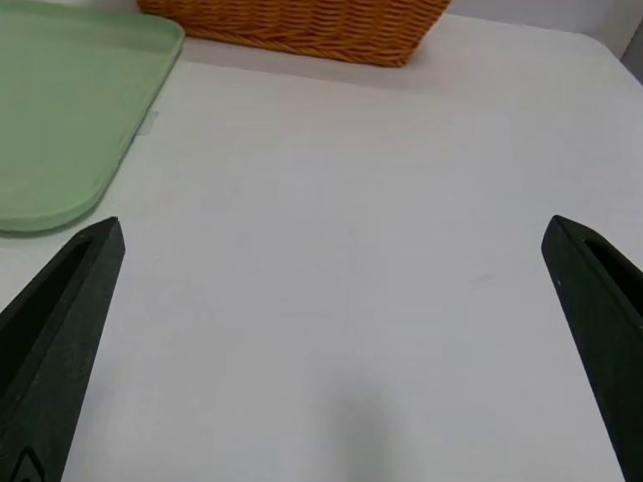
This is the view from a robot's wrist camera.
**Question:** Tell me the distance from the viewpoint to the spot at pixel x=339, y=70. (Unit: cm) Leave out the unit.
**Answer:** 44.7

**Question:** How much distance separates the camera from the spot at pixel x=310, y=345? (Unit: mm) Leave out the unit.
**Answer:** 229

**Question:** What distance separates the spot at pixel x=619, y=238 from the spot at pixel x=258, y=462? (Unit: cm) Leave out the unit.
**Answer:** 25.0

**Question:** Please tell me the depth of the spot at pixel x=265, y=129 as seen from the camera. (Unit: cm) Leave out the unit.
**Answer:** 35.8

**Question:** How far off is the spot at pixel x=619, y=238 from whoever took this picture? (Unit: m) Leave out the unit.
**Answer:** 0.325

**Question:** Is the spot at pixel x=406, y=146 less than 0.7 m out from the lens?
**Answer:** Yes

